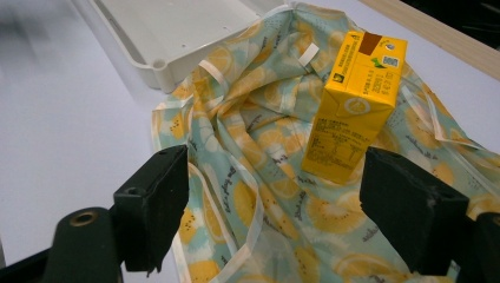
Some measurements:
width of the yellow drink carton seen at column 360, row 91 ... 38 mm.
the yellow drink carton seen at column 360, row 91 size along longest axis ... 119 mm.
deeper object, the lemon-print cloth seen at column 276, row 226 vs the white tray seen at column 165, row 31 ... The white tray.
